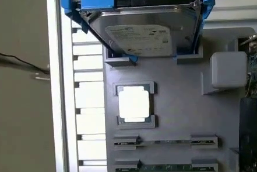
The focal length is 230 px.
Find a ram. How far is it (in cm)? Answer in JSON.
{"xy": [166, 167], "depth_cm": 32.4}
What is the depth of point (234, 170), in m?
0.30
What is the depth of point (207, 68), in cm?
32.2
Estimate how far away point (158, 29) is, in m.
0.22
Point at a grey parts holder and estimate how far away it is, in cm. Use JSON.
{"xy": [172, 111], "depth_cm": 33.0}
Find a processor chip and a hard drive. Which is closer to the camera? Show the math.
Processor chip: at (134, 104), depth ≈ 31.9 cm
Hard drive: at (143, 35), depth ≈ 23.3 cm
Depths: 23.3 < 31.9
Closer: hard drive
